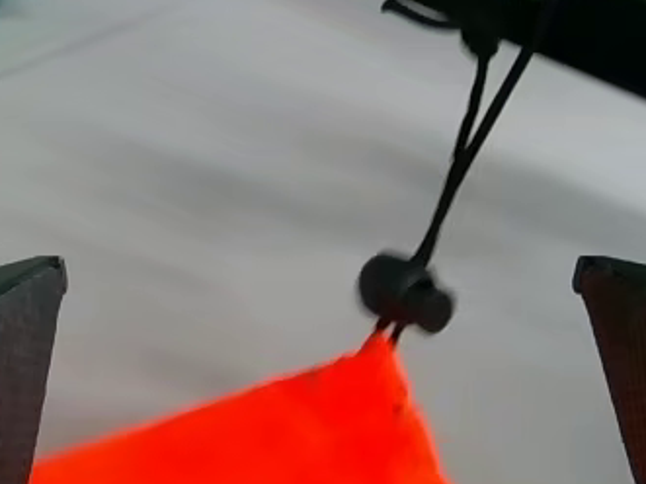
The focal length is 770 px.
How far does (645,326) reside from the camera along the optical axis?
0.089 metres

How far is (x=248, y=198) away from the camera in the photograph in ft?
1.001

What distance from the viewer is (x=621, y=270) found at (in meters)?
0.097

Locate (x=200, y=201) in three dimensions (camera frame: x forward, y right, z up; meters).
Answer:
(0.290, -0.047, 0.015)

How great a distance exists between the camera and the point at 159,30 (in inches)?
16.63

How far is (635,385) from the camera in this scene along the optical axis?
0.300 feet

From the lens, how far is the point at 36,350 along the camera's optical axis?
0.088 m

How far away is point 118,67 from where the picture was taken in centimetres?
36.6

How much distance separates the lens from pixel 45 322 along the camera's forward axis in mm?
92

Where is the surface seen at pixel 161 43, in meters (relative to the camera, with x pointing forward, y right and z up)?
(0.406, -0.087, 0.107)

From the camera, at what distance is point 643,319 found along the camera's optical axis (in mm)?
90
